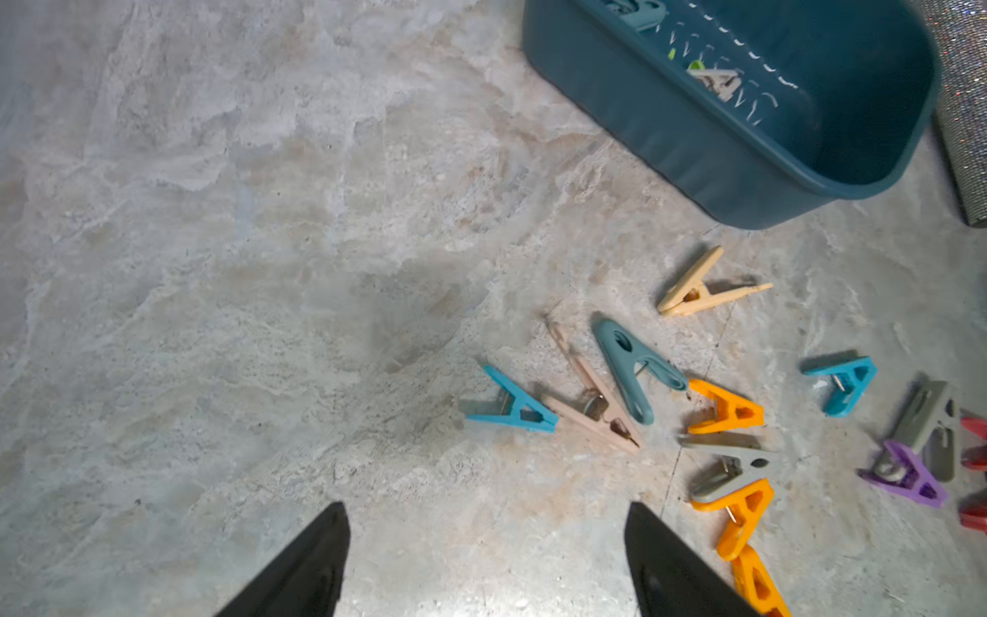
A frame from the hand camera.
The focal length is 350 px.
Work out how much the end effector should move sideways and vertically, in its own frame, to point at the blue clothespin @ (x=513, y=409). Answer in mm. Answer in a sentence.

You'd move 14mm right and 36mm down.

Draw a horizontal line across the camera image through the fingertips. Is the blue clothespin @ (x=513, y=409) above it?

Yes.

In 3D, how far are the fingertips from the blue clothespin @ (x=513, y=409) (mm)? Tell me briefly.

Looks like 87mm.

